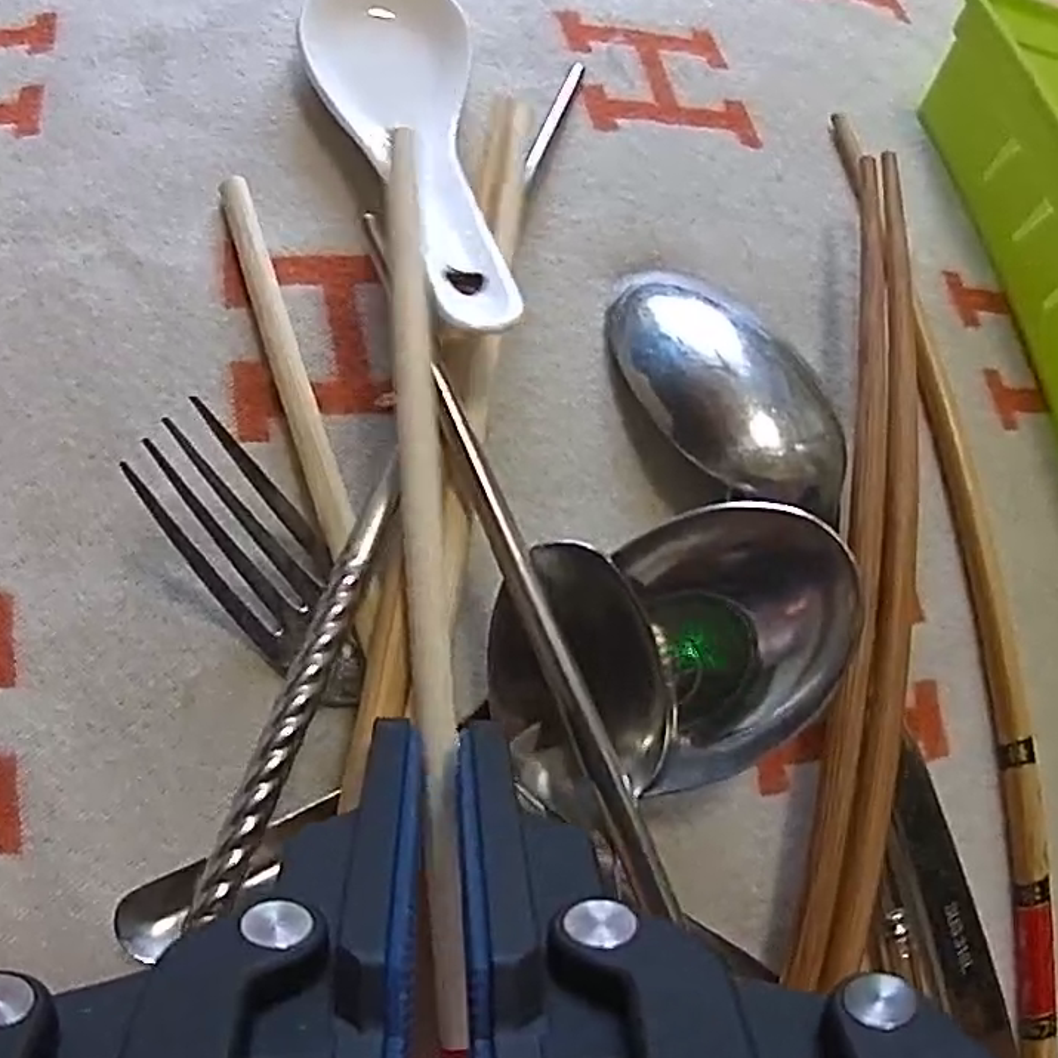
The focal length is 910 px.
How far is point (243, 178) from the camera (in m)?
0.182
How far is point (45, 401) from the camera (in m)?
0.159
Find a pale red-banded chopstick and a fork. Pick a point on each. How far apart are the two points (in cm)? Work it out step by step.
Pale red-banded chopstick: pixel (980, 560), depth ≈ 17.2 cm
Fork: pixel (273, 592), depth ≈ 15.2 cm
Offset in the image plane ≈ 14.5 cm
Depth offset = 17.2 - 15.2 = 2.0 cm
Straight-line distance = sqrt(offset in the image plane^2 + depth offset^2) = sqrt(14.5^2 + 2.0^2) = 14.6 cm
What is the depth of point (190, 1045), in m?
0.062
